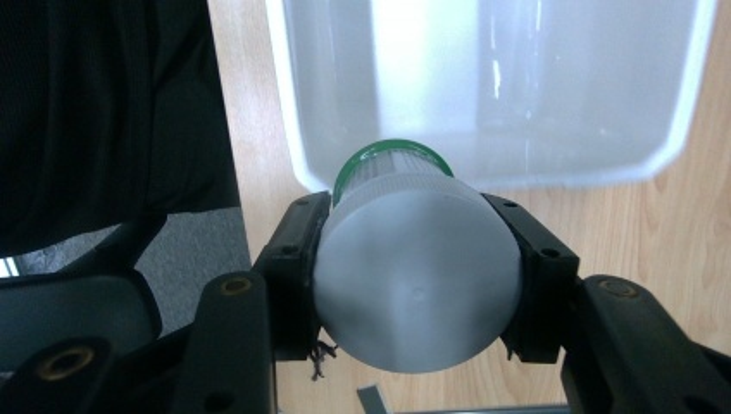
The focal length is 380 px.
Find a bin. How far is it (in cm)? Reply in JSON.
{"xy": [516, 104], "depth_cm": 28.2}
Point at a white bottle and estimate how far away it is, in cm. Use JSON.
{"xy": [418, 283], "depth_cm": 7.5}
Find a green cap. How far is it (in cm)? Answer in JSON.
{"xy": [393, 147], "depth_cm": 12.6}
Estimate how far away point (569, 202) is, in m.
0.311
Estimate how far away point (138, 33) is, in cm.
28.8
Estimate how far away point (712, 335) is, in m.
0.357
